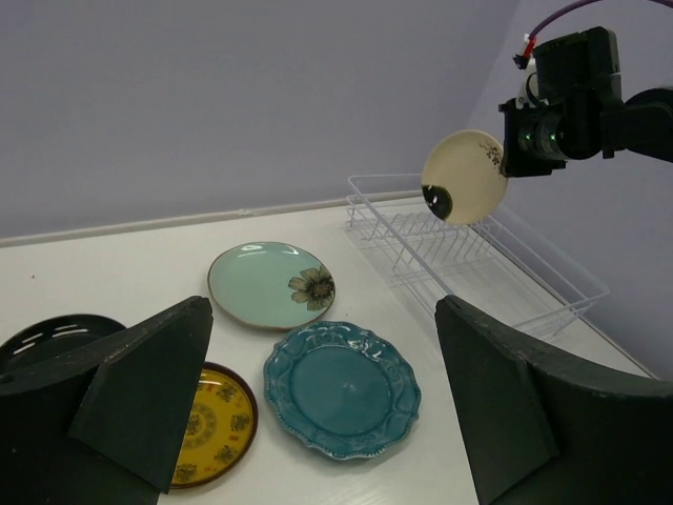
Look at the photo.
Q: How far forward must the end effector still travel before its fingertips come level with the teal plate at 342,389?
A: 4.8 in
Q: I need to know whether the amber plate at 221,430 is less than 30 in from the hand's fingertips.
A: yes
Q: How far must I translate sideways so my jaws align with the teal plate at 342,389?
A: 0.4 in to the right
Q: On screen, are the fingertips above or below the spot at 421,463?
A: above
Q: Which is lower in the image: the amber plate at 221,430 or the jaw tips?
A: the amber plate at 221,430
